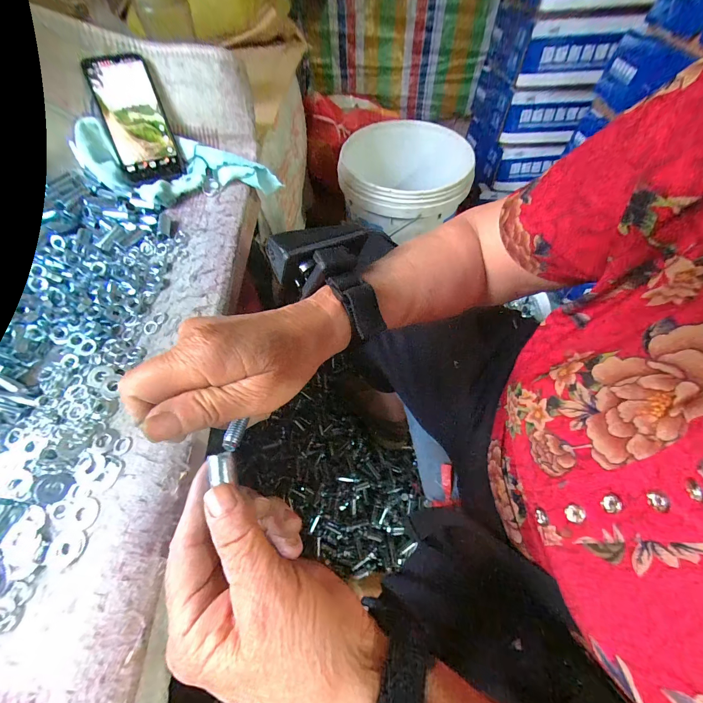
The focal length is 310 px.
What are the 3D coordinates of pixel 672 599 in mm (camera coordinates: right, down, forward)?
(168, 130, 164)

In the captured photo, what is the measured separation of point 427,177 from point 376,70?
413mm

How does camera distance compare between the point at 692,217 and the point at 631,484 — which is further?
the point at 631,484

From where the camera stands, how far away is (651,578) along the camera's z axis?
6.75 inches

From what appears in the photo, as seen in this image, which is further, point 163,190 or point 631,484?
point 163,190

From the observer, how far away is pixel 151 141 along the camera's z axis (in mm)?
411

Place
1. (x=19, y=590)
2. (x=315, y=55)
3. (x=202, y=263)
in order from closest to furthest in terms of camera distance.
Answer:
1. (x=19, y=590)
2. (x=202, y=263)
3. (x=315, y=55)

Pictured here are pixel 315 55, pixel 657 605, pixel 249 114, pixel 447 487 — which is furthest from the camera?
pixel 315 55

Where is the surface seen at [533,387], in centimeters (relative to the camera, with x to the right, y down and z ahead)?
(14.6, 2.9, 24.9)

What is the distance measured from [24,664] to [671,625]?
37.9 centimetres

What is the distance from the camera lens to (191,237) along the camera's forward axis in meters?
0.380

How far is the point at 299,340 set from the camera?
0.178 m

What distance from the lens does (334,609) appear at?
0.483 ft

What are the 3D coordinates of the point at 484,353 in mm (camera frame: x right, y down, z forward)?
(170, 2, 398)

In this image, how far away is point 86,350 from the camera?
0.988ft

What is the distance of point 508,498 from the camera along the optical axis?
0.901ft

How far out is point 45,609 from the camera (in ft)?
0.687

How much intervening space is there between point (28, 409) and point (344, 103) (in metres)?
1.262

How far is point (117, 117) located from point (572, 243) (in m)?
0.540

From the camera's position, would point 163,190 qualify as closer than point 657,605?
No

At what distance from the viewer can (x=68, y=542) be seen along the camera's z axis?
8.92 inches

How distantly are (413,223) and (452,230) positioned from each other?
458 millimetres

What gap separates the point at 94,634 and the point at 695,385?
1.258 feet
